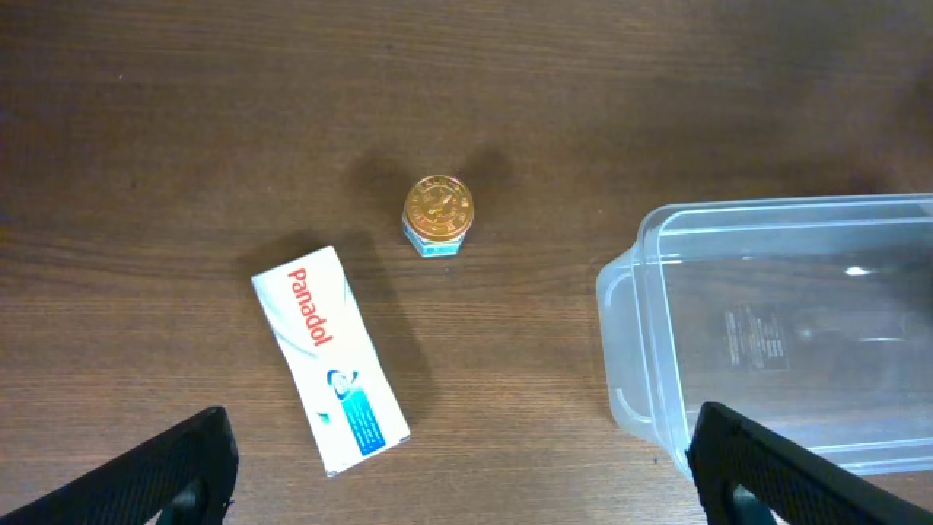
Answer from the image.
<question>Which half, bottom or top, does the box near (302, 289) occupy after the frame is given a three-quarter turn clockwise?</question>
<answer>bottom</answer>
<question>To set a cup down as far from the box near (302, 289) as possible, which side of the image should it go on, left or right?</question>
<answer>right</answer>
